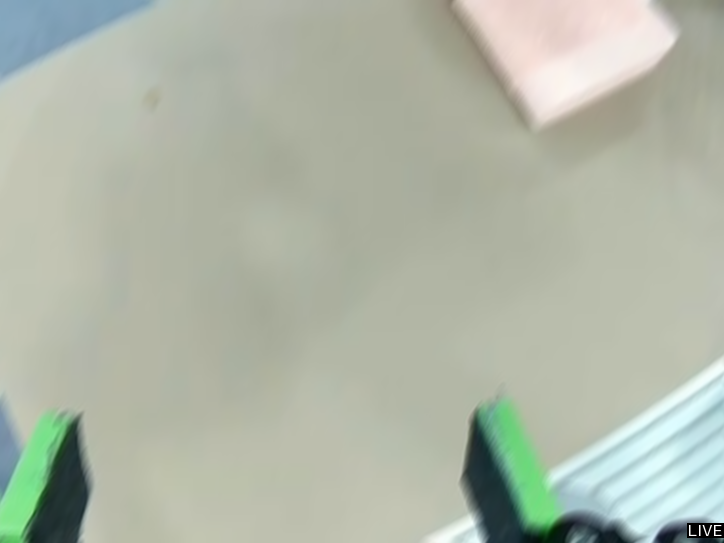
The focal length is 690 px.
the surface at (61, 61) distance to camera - 65.1 cm
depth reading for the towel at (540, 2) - 63.2 cm
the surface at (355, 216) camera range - 64.7 cm
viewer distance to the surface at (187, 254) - 63.0 cm
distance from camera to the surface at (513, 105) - 67.6 cm
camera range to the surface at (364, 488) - 61.1 cm
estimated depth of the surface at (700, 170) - 68.1 cm
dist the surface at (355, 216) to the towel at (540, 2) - 28.0 cm
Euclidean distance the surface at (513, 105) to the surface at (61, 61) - 47.0 cm
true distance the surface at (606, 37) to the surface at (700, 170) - 17.9 cm
